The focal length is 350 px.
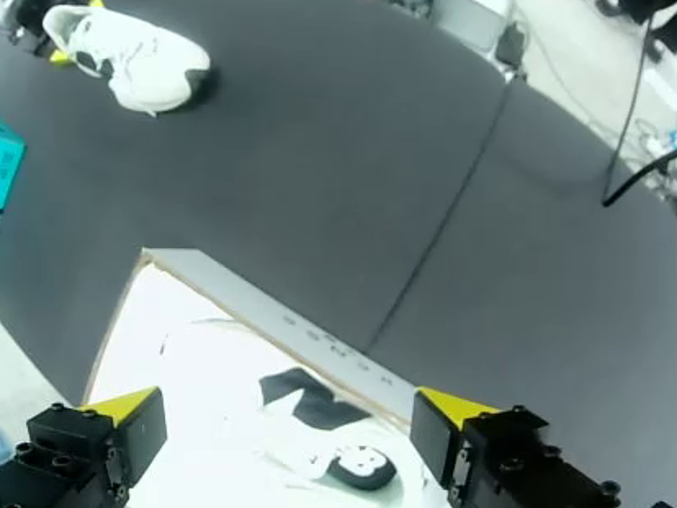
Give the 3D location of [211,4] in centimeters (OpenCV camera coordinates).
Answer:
(-15.9, -34.8, 36.0)

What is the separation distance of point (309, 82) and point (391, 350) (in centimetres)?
30.0

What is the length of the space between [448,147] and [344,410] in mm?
276

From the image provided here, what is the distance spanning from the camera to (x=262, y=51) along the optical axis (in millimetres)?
354

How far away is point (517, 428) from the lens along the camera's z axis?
0.228ft

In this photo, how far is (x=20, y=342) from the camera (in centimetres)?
38.2

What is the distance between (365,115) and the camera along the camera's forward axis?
1.133 feet

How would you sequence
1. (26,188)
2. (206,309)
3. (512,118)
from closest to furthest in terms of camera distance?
(206,309) → (512,118) → (26,188)

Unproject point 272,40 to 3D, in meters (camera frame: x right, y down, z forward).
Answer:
(-0.071, -0.259, 0.353)

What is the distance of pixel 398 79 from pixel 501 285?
24.4cm

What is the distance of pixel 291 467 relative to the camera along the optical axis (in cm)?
24.7

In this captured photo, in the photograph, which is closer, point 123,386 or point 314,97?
point 123,386

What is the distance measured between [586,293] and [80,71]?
767 mm

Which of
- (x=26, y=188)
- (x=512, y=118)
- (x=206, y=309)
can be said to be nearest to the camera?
(x=206, y=309)

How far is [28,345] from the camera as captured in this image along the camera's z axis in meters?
0.38

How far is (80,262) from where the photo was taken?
0.37 meters

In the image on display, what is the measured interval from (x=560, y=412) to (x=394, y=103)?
406 mm

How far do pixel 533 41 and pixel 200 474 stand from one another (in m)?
1.64

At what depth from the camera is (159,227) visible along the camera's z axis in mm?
360

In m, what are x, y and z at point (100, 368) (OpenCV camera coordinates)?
(-0.225, 0.111, 0.261)

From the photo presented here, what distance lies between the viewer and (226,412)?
9.88 inches

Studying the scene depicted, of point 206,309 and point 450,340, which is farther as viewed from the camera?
point 450,340

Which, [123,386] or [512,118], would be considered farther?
[512,118]
